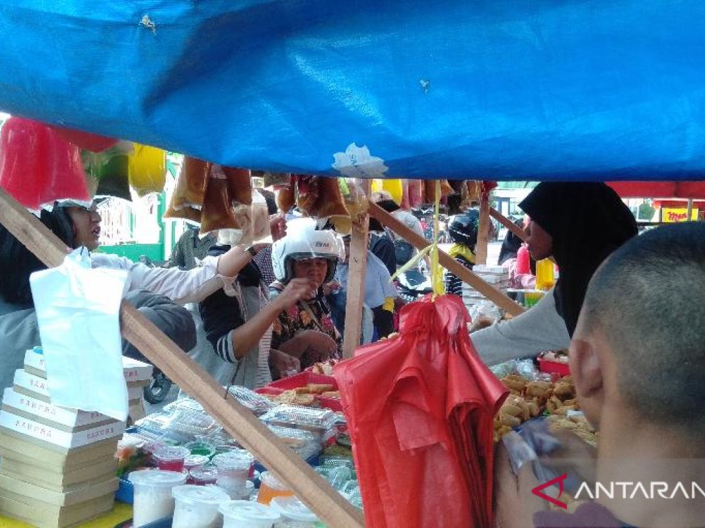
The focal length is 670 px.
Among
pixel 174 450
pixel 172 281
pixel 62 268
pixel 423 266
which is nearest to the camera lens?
pixel 62 268

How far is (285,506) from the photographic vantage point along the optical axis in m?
1.70

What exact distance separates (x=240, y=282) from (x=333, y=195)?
82cm

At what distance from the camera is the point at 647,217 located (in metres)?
15.8

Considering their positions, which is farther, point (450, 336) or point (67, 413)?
point (67, 413)

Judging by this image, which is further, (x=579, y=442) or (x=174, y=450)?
(x=174, y=450)

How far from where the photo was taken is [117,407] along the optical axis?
5.04ft

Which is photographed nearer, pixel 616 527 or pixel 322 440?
pixel 616 527

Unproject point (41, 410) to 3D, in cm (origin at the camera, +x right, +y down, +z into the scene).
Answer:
(-87, 41, 186)

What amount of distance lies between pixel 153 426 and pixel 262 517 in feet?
3.13

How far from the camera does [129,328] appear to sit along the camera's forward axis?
1.46 m

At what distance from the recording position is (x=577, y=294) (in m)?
2.35

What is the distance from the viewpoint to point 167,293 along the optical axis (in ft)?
10.7

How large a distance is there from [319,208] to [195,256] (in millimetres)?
1983

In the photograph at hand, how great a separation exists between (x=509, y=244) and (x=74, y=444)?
747 cm

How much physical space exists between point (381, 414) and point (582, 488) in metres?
0.33

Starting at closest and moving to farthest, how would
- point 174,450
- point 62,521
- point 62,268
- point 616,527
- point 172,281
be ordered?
1. point 616,527
2. point 62,268
3. point 62,521
4. point 174,450
5. point 172,281

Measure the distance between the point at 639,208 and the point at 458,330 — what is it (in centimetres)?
1580

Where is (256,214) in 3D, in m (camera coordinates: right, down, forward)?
(-0.44, -0.23, 3.09)

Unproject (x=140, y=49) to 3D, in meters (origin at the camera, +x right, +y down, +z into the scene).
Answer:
(-0.36, -0.36, 1.13)

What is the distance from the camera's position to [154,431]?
237 centimetres

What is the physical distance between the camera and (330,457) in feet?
7.71

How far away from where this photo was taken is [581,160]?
3.14 feet
